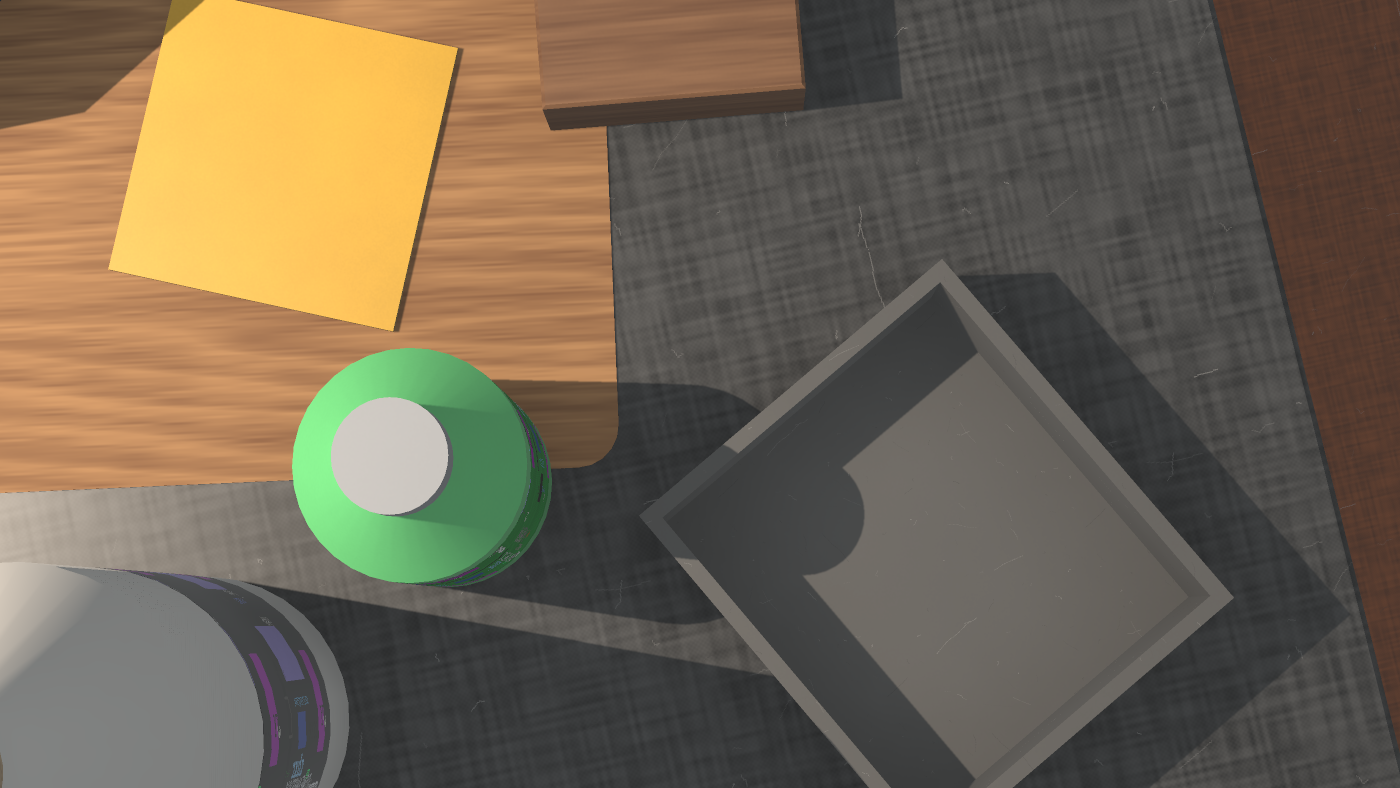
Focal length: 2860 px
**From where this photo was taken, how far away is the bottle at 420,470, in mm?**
729

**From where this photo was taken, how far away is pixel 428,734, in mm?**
868

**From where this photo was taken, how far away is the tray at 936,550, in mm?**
867

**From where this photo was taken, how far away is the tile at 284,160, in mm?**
879

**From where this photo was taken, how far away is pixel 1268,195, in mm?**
1653

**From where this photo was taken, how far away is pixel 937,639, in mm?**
865

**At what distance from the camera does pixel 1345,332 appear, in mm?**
1646

